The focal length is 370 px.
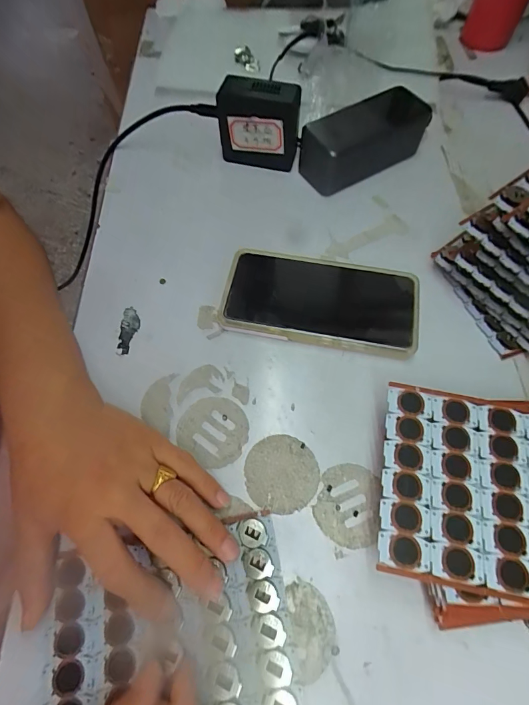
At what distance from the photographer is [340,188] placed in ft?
1.295

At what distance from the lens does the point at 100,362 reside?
1.023ft

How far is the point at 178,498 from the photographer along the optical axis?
0.236 metres

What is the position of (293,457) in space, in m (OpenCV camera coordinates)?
(0.022, 0.078, 0.279)

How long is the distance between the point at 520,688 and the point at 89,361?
36.3 centimetres

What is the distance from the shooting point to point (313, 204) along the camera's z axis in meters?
0.401

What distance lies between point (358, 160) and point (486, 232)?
0.503 ft

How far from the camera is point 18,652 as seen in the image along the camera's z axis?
226 mm

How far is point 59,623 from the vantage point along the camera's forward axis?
0.763 feet

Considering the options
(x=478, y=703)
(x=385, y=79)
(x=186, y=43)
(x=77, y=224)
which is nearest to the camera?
(x=478, y=703)

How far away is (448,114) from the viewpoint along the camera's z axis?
444 mm

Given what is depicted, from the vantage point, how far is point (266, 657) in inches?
8.73

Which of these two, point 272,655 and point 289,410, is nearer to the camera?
point 272,655

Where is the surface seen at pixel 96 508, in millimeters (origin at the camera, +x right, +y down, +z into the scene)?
(-100, 93, 223)

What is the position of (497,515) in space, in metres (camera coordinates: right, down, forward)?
(0.141, 0.099, 0.227)

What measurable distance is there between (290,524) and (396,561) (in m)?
0.072

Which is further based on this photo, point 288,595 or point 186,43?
point 186,43

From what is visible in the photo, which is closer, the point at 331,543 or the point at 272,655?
the point at 272,655

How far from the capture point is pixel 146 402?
297mm

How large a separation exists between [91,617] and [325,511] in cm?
16.2

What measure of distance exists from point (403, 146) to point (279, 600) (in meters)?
0.429

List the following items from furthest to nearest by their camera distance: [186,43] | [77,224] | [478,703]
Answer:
[77,224], [186,43], [478,703]

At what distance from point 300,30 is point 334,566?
2.013 feet
